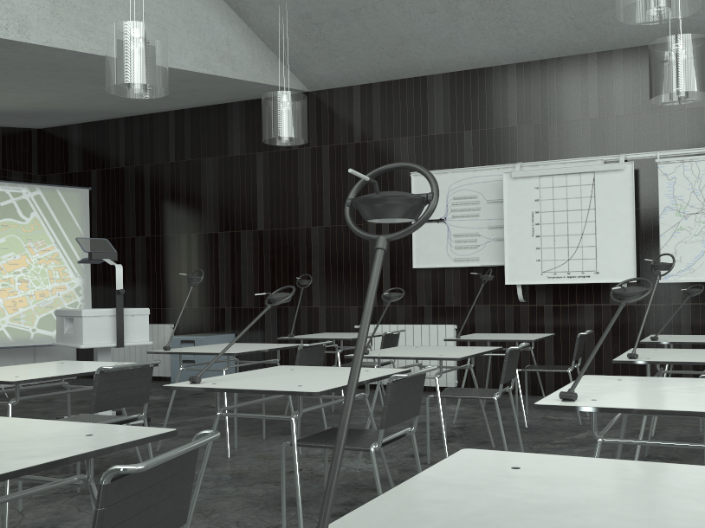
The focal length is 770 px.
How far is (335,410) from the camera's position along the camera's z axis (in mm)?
6639

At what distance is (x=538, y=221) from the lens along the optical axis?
23.3ft

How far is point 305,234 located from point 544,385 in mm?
3042

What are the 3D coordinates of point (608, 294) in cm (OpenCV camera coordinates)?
(237, 28, 702)

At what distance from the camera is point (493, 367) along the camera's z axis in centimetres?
749

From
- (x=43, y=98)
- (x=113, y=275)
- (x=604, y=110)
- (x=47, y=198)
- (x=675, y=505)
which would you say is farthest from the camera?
(x=113, y=275)

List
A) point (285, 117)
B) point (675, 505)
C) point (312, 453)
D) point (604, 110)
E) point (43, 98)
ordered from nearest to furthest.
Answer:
point (675, 505), point (312, 453), point (285, 117), point (604, 110), point (43, 98)

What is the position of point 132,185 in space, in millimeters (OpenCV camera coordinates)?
(-2700, -958, 9598)

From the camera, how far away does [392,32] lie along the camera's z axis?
735cm

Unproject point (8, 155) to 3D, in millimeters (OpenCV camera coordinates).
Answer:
(-4295, -1353, 9856)

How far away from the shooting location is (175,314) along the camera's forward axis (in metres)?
9.23

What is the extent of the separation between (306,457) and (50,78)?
4.00 metres

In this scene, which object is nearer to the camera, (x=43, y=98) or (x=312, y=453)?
(x=312, y=453)

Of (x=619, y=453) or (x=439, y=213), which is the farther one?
(x=439, y=213)

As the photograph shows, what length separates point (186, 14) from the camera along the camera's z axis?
22.0 ft

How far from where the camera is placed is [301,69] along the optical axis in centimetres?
816

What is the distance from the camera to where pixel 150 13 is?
248 inches

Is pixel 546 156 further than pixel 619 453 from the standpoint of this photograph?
Yes

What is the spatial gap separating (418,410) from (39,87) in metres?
5.37

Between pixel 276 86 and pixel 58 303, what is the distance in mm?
3429

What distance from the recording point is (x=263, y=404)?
17.6ft

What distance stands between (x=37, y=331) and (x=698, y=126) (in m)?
7.03

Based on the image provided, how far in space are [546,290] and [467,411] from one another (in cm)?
158
